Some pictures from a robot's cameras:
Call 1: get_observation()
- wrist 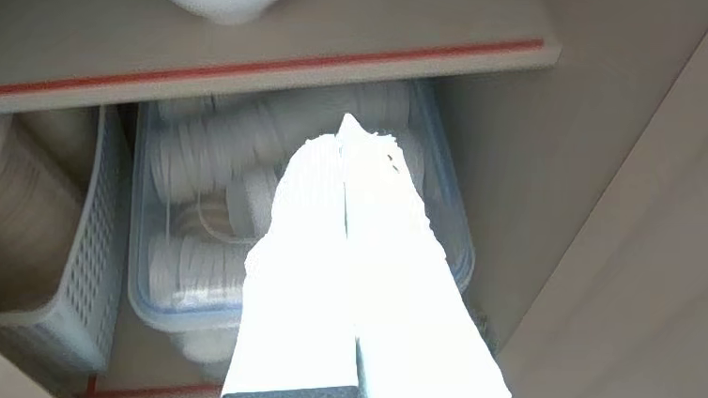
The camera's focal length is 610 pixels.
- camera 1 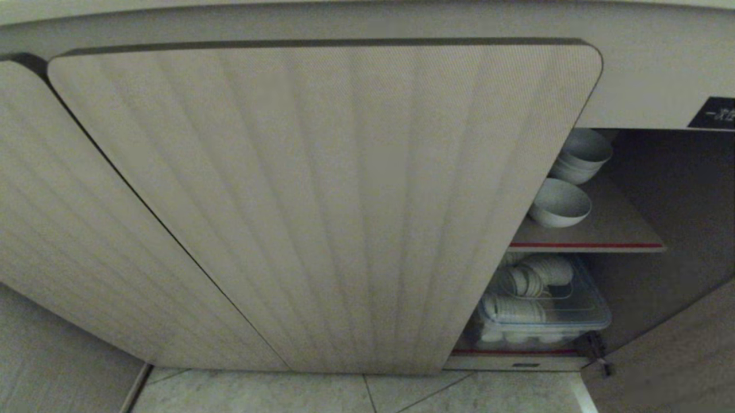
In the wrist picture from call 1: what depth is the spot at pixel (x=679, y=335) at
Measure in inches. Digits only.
12.6

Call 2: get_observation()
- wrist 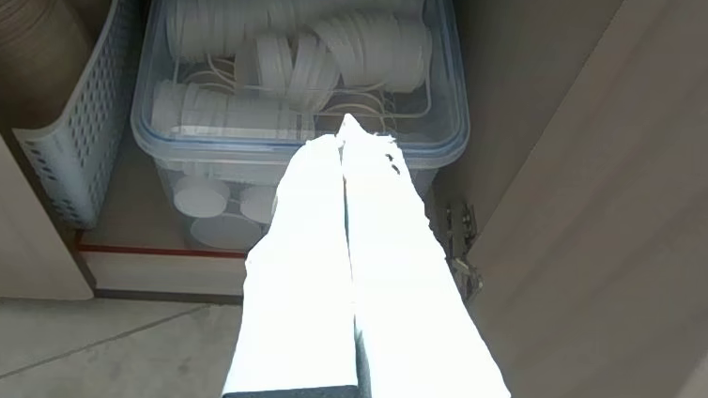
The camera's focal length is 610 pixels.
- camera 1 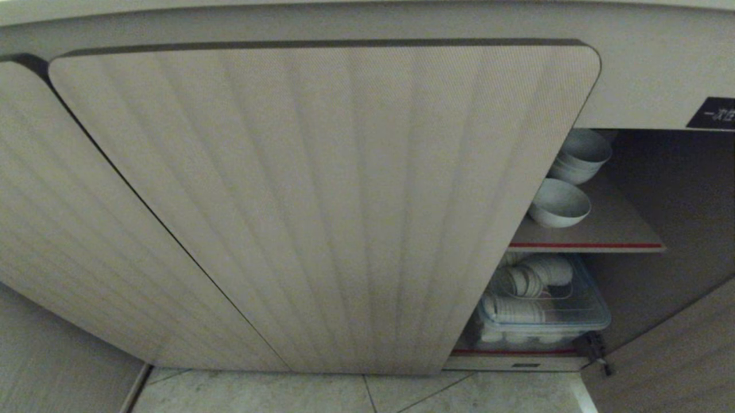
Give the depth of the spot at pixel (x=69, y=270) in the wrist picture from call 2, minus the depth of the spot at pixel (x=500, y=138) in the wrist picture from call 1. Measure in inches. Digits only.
4.2

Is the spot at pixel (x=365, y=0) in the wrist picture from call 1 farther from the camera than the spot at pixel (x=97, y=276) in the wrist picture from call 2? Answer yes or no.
no

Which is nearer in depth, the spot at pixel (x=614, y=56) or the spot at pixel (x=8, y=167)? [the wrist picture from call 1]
spot at pixel (x=614, y=56)

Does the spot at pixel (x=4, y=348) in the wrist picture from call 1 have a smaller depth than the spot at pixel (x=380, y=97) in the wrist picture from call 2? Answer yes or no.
yes

